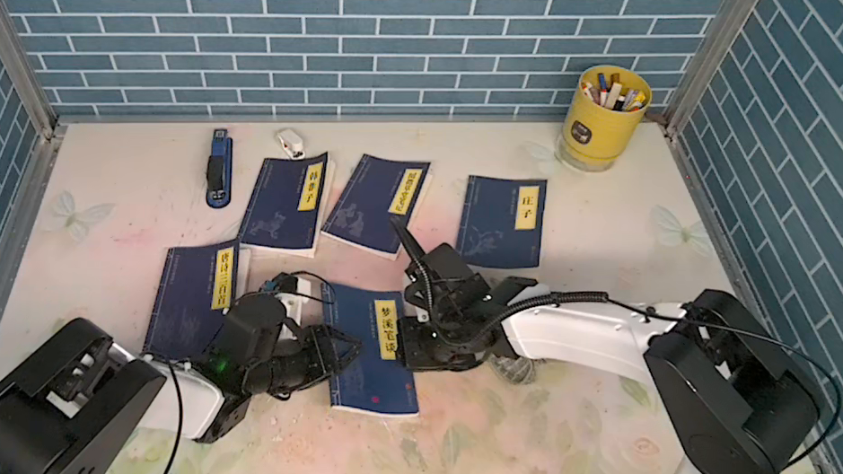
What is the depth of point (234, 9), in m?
1.085
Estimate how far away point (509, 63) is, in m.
1.173
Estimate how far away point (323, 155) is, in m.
1.120
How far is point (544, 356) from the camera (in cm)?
64.1
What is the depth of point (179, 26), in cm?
111.0
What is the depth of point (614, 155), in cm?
113.5
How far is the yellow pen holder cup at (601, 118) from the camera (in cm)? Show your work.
Physical span ~ 12.2 cm
Endpoints: (568, 106), (634, 131)
Apparent span = sqrt((634 - 568)**2 + (131 - 106)**2) = 71 px
Focal length ~ 660 px
Distance = focal length * physical span / apparent span = 660 * 12.2 / 71 = 113.4 cm
